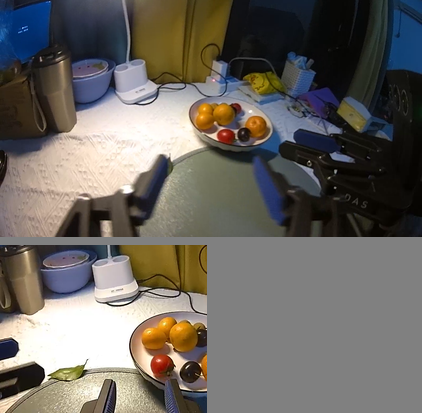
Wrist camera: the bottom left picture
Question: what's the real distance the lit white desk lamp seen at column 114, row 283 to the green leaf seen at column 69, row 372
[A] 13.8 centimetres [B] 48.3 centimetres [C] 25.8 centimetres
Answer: [C]

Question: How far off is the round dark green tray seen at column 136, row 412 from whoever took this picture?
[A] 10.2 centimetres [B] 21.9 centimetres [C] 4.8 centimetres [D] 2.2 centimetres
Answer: [B]

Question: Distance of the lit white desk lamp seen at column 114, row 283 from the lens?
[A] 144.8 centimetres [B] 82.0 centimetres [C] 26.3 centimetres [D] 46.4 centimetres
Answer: [D]

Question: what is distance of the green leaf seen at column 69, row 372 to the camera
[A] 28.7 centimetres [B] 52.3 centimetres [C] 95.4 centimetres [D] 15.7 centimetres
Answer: [A]

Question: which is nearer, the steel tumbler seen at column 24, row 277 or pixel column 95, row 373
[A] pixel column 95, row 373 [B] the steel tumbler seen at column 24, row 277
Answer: [A]

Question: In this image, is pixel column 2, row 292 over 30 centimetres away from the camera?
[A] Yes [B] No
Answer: [A]

